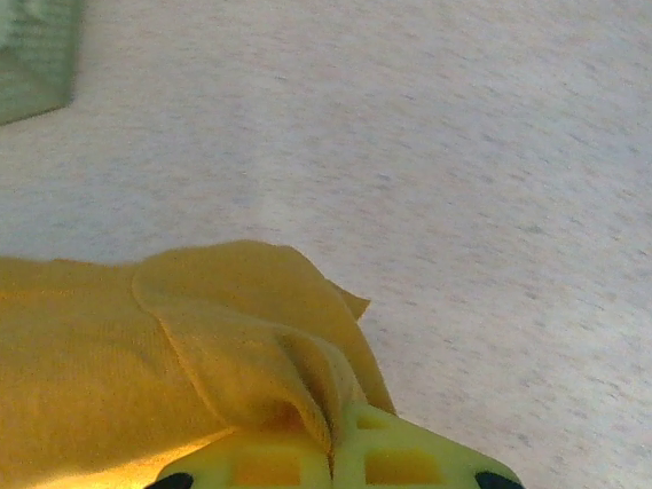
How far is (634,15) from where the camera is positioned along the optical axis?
320 millimetres

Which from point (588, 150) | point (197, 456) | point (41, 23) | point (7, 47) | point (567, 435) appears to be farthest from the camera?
point (41, 23)

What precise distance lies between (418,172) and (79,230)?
29.2 centimetres

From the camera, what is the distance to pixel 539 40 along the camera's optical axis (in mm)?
333

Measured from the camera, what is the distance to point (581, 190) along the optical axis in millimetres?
289

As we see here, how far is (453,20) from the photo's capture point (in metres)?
0.360

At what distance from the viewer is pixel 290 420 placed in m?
0.079

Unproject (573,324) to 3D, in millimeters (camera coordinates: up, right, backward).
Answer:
(-48, 148, -265)

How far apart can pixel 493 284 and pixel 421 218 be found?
66 millimetres

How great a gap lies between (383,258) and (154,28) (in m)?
0.339

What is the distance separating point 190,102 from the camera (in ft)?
1.326

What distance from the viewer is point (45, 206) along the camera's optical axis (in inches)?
16.13

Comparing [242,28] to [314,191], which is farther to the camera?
[242,28]

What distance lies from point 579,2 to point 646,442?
0.996 feet

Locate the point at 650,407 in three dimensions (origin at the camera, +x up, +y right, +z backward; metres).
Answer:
(-0.090, 0.178, -0.241)

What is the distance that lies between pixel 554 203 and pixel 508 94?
90 millimetres

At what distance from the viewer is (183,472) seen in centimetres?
6.3

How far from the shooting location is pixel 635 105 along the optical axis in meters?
0.298

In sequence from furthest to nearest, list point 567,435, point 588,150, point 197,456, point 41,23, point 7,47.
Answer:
point 41,23
point 7,47
point 588,150
point 567,435
point 197,456

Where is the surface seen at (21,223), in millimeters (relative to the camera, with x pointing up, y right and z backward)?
(19, -281, -410)

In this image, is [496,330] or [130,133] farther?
[130,133]

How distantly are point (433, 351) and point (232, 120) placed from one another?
25.0cm

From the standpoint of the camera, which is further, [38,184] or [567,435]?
[38,184]
